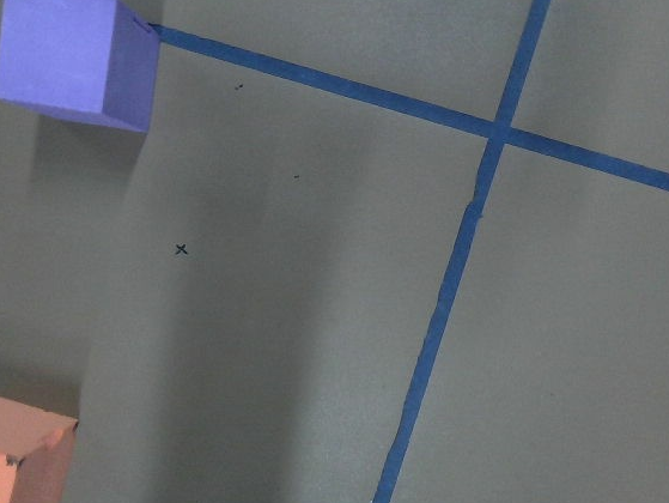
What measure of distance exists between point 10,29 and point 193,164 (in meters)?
0.115

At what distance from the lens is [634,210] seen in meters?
0.329

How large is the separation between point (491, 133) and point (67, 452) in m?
0.327

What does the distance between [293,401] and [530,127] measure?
0.221 m

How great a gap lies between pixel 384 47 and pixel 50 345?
279mm

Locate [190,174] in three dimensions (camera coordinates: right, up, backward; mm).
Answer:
(-89, 48, -343)

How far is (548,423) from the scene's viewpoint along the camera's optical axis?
1.113 ft

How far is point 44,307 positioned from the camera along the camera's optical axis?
0.352 meters

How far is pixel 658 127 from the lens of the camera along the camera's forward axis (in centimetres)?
32.6

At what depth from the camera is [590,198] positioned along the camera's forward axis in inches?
13.00

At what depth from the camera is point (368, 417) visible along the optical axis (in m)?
0.345

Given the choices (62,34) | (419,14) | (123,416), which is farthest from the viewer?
(123,416)

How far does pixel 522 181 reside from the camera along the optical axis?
1.089 feet

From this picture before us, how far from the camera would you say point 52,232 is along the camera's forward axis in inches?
13.75

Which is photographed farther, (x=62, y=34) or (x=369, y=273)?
(x=369, y=273)

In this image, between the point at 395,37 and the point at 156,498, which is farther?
the point at 156,498

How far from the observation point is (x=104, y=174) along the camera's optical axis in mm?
346

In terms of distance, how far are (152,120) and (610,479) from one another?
359 millimetres

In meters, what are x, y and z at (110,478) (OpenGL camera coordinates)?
(-0.143, -0.145, -0.356)

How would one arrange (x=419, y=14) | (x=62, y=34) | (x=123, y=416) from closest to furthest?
(x=62, y=34) → (x=419, y=14) → (x=123, y=416)

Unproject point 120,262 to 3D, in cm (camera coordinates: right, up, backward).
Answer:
(-13.4, -0.7, -34.8)

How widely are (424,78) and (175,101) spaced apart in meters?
0.152
